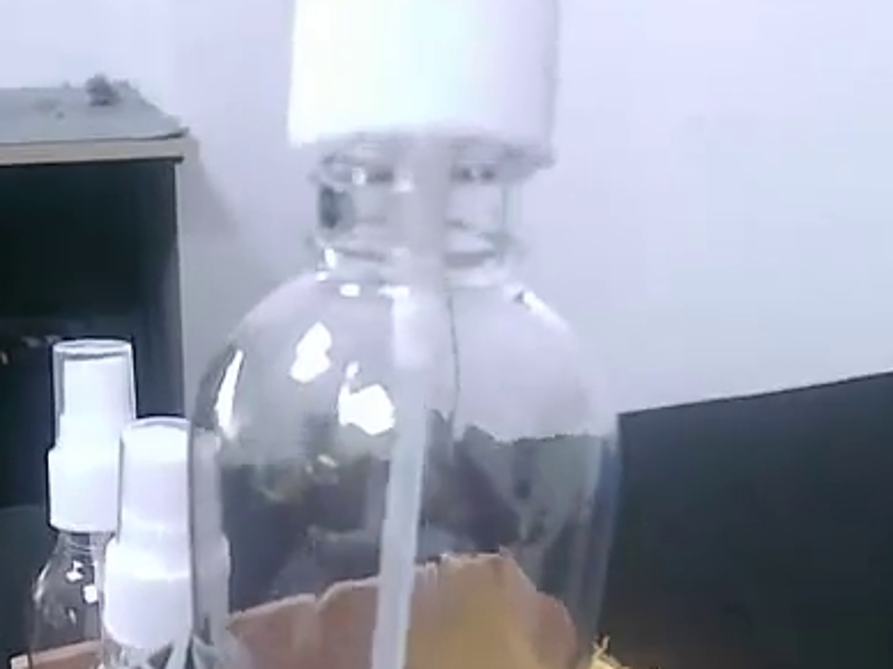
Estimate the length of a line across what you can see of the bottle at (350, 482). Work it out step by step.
Physical size: about 4.2 cm
Edges: (193, 481), (615, 484)
Size in pixels = sqrt((615 - 193)^2 + (484 - 481)^2) = 422 px
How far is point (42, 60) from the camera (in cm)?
183.9
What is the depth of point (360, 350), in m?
0.093
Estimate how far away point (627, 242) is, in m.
0.995
